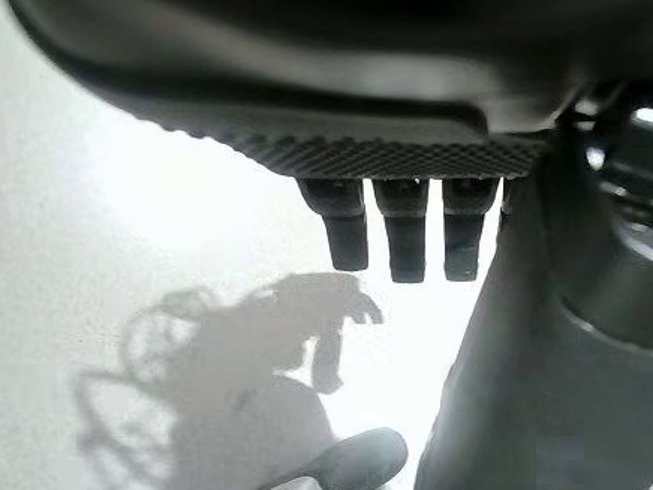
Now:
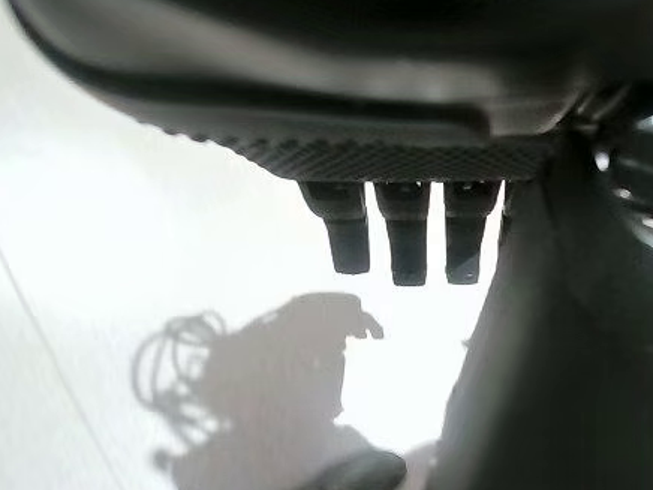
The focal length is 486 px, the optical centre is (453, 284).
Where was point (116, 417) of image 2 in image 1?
[374, 287]
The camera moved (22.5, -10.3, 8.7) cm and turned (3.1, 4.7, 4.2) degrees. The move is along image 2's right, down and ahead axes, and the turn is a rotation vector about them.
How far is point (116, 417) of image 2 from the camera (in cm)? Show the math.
In image 1: (374, 287)
Lens distortion: small
With the camera's turn undone = (374, 287) rotated by (-3.1, -4.7, -4.2) degrees = (334, 321)
Disparity in x = 334 - 116 = 218 px
Pixels from centre = 334 - 453 = -119 px
Depth = (focal length × move right - pixels from centre × move ahead) / disparity = (486 × 22.5 - (-119) × 8.7) / 218 = (10935 - (-1035.3)) / 218 = 11970.3 / 218 = 54.9 cm
